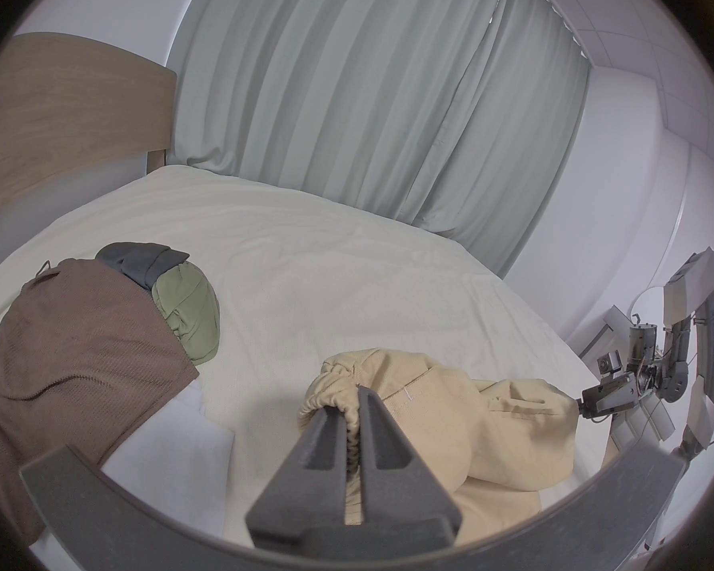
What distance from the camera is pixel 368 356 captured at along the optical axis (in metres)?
0.111

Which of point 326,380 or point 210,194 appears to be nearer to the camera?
point 326,380

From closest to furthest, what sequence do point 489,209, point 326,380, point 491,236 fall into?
point 326,380
point 489,209
point 491,236

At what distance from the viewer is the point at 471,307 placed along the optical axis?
1.922 ft

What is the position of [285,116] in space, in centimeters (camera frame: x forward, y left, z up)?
(80.8, 34.5, 83.5)

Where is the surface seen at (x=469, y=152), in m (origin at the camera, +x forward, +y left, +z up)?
(1.102, -0.738, 0.851)

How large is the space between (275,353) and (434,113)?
141.1 centimetres

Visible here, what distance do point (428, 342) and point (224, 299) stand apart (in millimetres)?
362

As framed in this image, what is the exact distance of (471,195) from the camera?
1291 mm

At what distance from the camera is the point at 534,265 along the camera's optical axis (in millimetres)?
1578

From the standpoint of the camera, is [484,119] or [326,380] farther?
[484,119]

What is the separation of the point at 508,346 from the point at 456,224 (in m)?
1.158

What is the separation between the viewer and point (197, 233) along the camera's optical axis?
1.241 ft

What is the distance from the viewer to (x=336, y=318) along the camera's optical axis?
345mm

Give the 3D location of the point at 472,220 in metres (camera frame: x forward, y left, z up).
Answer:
(1.450, -0.897, 0.499)

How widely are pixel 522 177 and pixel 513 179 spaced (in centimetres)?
11.3

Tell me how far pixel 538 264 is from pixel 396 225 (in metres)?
1.505

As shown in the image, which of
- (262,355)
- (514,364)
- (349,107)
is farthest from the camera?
(349,107)

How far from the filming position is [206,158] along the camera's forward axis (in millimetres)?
776

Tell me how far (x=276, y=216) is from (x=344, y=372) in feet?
2.072

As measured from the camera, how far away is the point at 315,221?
70.8 cm

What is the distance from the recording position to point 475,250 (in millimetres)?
1637
